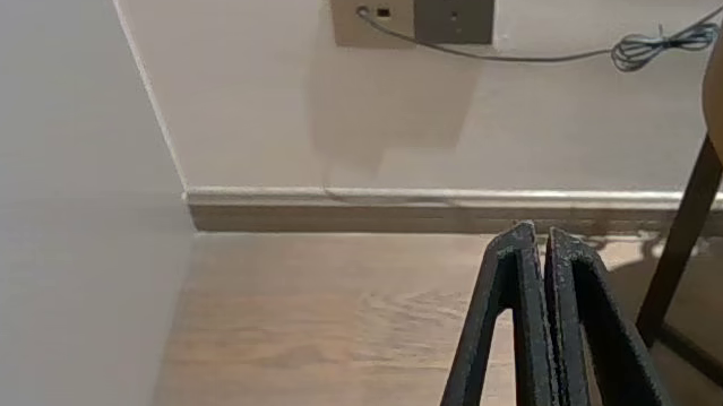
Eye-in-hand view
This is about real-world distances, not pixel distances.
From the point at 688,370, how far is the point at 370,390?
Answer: 0.409 m
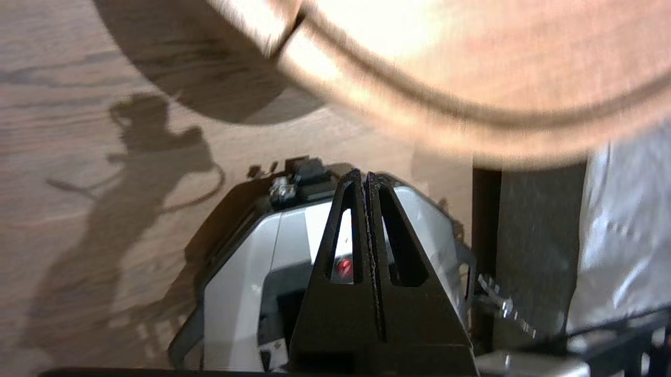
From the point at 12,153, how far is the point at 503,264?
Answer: 1.063 m
